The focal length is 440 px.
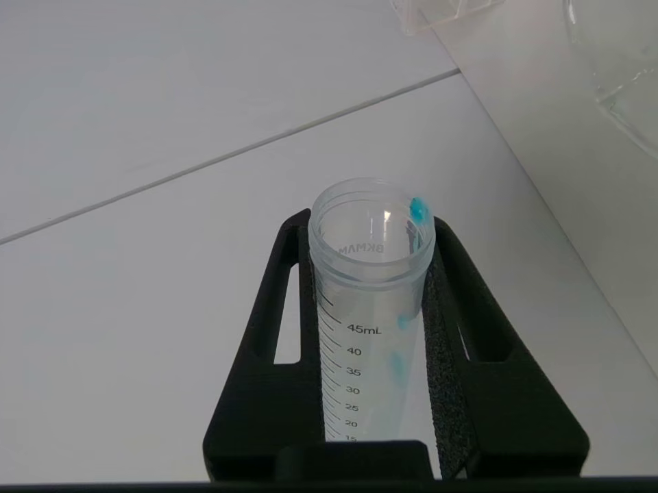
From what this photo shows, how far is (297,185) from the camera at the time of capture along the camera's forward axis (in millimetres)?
389

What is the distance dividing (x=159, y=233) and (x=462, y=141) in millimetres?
279

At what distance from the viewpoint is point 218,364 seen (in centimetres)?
34.3

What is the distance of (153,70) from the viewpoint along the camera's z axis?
0.459m

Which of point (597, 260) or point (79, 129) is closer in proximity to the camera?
point (597, 260)

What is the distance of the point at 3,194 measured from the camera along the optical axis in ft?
1.386

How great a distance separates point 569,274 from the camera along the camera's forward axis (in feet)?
1.098

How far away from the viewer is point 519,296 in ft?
1.094

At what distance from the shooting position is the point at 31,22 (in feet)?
1.659

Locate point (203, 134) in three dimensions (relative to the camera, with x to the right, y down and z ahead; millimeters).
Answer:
(-120, -107, 422)

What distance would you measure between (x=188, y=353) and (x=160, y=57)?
1.033 feet

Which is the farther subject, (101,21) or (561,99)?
(101,21)

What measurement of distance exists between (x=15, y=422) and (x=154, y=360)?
0.380 ft

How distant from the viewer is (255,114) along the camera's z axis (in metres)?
0.423

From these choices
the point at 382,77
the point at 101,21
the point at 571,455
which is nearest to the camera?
the point at 571,455

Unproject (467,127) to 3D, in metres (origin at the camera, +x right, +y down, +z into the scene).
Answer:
(0.124, -0.107, 0.393)

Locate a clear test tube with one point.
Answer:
(369,307)

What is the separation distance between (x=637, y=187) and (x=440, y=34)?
234mm
